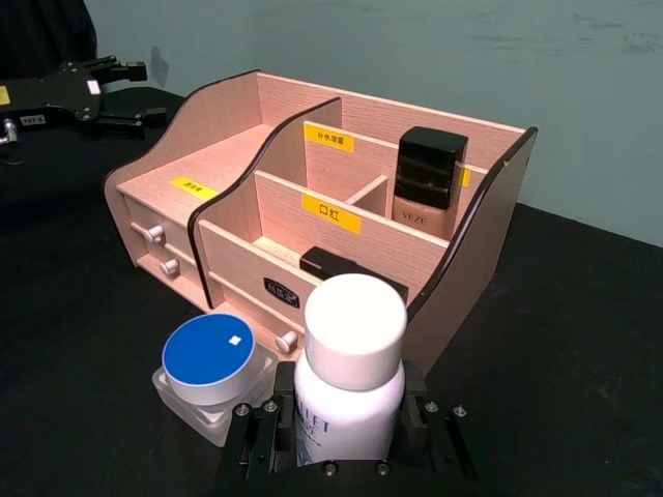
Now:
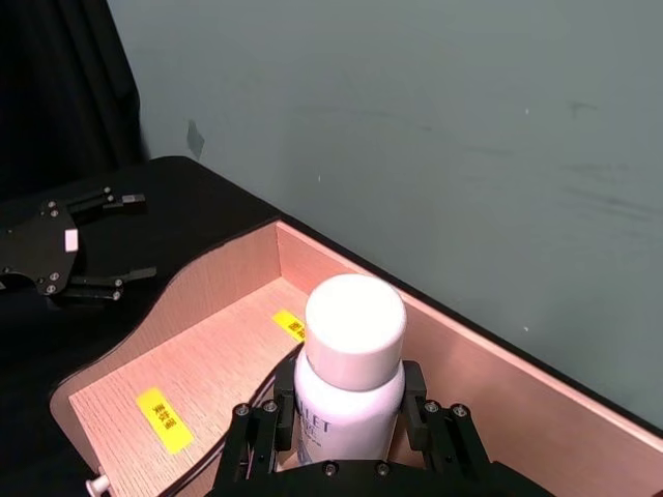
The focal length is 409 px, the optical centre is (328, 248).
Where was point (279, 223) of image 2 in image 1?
[258, 73]
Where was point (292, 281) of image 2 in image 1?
[272, 124]
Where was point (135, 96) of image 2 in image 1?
[91, 33]
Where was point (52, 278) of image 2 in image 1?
[85, 110]
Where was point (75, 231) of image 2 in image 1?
[95, 81]
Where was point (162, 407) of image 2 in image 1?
[190, 183]
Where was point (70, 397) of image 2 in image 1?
[118, 185]
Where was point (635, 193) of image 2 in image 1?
[510, 30]
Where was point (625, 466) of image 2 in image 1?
[494, 154]
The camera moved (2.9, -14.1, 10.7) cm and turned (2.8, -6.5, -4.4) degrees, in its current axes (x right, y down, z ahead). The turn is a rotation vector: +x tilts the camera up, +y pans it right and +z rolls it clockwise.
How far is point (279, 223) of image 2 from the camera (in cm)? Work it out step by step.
Same point in image 1: (258, 73)
Lens distortion: small
Corrected for the turn = (258, 73) rotated by (-2.8, 6.5, 4.4) degrees = (318, 95)
Shift in y = 95 - 223 = -128 px
Pixels from centre = 95 - 248 = -153 px
Depth = (focal length · move down - pixels from centre · move ahead) / shift = (409 · (-14.1) - (-153) · 10.7) / (-128) = (-5766.9 - (-1637.1)) / (-128) = -4129.8 / (-128) = 32.3 cm
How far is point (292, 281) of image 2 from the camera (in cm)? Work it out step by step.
Same point in image 1: (272, 124)
Lens distortion: small
Corrected for the turn = (272, 124) rotated by (-2.8, 6.5, 4.4) degrees = (328, 144)
Shift in y = 144 - 281 = -137 px
Pixels from centre = 144 - 248 = -104 px
Depth = (focal length · move down - pixels from centre · move ahead) / shift = (409 · (-14.1) - (-104) · 10.7) / (-137) = (-5766.9 - (-1112.8)) / (-137) = -4654.1 / (-137) = 34.0 cm
